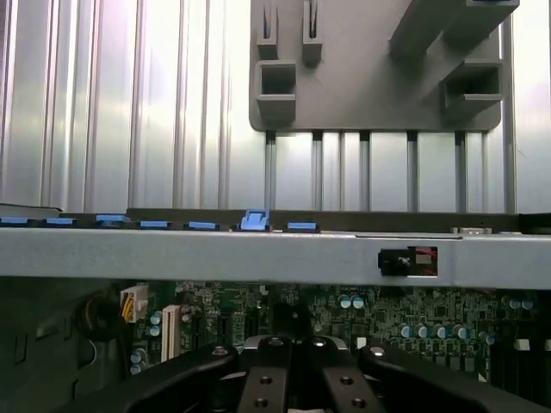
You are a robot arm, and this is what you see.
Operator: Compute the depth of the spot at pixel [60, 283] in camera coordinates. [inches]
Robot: 7.6in from the camera.
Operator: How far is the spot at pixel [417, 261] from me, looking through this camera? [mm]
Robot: The depth is 113mm.
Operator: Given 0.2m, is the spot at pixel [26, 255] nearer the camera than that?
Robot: Yes
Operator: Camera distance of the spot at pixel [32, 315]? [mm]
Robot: Somewhere near 173mm.
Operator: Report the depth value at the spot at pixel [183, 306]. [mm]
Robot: That's 256mm.
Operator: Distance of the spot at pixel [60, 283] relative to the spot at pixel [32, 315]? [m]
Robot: Roughly 0.024m in a straight line.
